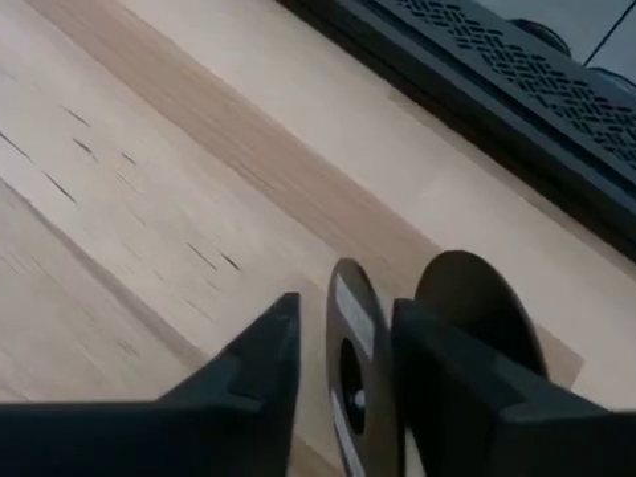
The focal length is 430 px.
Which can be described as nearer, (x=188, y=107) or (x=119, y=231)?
(x=119, y=231)

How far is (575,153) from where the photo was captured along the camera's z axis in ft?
0.566

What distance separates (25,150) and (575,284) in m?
0.214

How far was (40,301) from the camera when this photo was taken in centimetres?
13.7

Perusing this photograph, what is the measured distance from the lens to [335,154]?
0.564 feet

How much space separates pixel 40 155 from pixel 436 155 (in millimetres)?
153

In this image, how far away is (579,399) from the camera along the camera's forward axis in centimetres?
6.1

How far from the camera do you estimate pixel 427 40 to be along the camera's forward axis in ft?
0.587

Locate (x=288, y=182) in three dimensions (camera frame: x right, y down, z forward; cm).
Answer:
(-1.2, -2.2, 16.5)

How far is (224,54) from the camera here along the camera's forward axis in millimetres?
180

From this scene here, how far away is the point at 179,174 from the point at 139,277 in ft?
0.135

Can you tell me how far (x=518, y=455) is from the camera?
5.4cm

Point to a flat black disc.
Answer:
[357, 358]

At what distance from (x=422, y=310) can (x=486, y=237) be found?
3.38 inches

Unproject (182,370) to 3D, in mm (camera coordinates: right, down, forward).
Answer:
(-44, 43, 137)

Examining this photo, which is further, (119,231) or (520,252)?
(520,252)

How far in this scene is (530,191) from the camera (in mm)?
180

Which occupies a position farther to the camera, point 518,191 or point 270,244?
point 518,191
